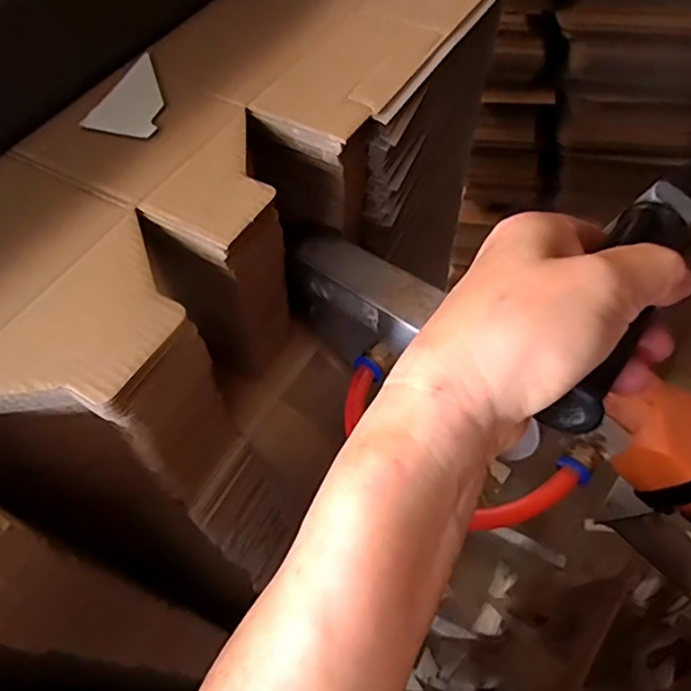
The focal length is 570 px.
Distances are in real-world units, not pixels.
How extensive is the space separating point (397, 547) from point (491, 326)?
2.95 inches

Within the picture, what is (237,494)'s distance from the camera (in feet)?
1.163

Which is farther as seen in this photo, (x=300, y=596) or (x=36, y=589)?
(x=36, y=589)

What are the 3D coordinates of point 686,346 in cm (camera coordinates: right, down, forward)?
(90.6, 0.4, 150.7)

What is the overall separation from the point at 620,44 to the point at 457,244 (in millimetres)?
501

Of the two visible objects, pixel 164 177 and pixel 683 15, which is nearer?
pixel 164 177

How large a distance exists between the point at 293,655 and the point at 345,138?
0.739 ft

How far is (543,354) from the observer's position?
173mm

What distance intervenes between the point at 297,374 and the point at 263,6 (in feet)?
0.756

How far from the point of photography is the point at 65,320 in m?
0.225

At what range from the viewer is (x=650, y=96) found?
0.863 meters

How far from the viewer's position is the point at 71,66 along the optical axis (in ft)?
0.951

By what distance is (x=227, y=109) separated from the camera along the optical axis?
297mm

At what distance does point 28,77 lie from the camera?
0.277 metres

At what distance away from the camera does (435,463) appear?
0.175 m

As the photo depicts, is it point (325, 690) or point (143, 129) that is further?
point (143, 129)

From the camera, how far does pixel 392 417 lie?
0.180 metres

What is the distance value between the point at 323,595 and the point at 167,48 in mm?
306

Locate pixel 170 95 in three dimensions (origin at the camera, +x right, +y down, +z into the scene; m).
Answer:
(-0.094, -0.133, 0.304)

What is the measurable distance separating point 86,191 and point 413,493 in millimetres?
205

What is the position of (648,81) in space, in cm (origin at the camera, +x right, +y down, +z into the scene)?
(44.8, -39.1, 84.1)

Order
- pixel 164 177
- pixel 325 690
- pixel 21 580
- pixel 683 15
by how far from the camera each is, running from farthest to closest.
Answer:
pixel 683 15 → pixel 164 177 → pixel 21 580 → pixel 325 690

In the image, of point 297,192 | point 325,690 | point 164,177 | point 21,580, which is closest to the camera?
point 325,690
